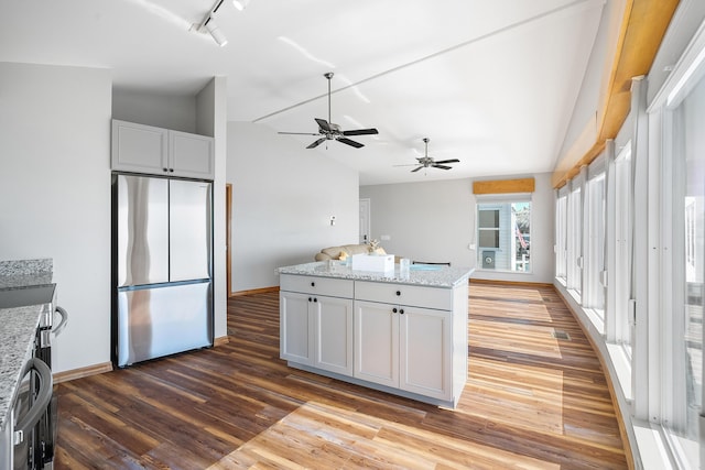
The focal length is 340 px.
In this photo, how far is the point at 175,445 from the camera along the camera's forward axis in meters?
1.98

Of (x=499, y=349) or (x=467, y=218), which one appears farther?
(x=467, y=218)

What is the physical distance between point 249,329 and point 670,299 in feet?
12.9

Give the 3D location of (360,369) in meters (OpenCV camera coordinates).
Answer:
(0.06, 1.04, 2.62)

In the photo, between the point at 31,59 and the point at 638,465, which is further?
the point at 31,59

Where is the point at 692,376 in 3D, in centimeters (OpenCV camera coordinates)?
(141, 59, 141)

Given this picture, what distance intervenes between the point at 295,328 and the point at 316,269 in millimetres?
545

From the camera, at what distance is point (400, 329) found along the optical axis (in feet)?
8.00

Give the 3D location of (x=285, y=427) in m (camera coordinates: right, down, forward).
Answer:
(-0.42, 1.22, 2.15)

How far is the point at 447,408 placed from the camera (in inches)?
92.7

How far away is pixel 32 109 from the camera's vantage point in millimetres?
2719

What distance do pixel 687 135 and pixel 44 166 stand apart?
4130 mm

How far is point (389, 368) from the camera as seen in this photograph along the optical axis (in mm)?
2500

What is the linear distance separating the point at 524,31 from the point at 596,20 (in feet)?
1.75

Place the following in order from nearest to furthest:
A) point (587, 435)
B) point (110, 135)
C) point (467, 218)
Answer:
point (587, 435)
point (110, 135)
point (467, 218)

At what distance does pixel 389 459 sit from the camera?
1842 millimetres

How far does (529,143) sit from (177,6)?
531cm

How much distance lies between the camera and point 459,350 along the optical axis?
2479mm

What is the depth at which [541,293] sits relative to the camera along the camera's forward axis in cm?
654

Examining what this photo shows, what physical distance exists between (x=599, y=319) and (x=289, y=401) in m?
3.35

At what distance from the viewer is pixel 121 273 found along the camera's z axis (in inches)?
121

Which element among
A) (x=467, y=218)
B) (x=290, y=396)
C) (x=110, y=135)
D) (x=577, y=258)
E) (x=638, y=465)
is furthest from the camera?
(x=467, y=218)

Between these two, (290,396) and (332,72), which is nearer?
(290,396)
